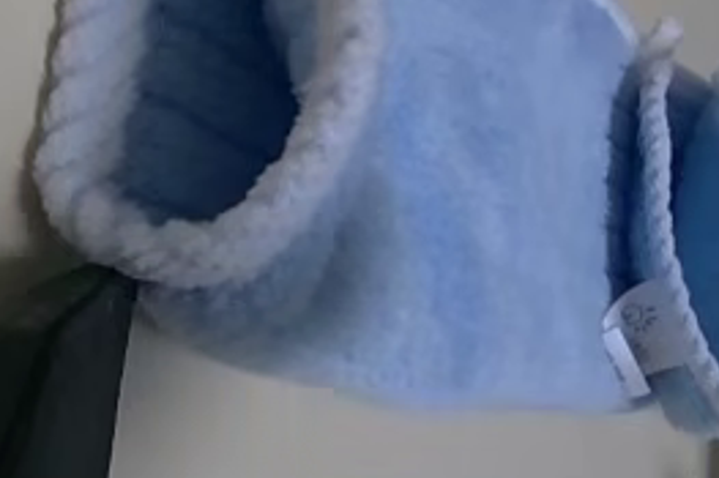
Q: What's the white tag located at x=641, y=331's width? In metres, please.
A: 0.019 m
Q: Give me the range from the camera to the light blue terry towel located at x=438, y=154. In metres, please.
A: 0.186 m
